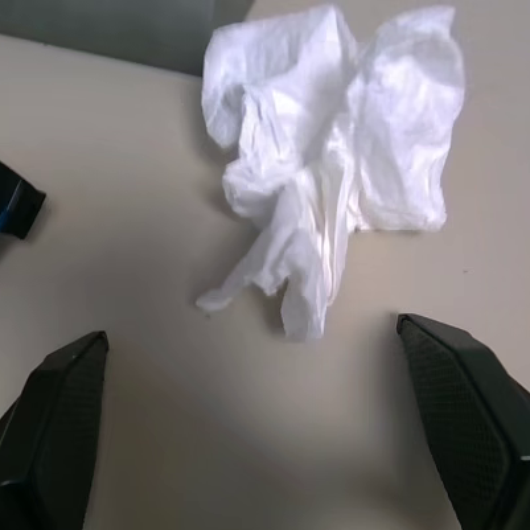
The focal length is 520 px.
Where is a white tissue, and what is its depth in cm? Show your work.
Pixel: (340, 122)
Edges: (226, 170), (440, 174)
Size in the image = sqrt((440 - 226)^2 + (174 - 170)^2) = 214 px
Actual size: about 5.1 cm
Distance from the camera = focal length * actual size / size in the image = 520 * 5.1 / 214 = 12.4 cm
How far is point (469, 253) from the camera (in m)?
0.13
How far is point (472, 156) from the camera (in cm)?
14.2
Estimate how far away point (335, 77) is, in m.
0.12
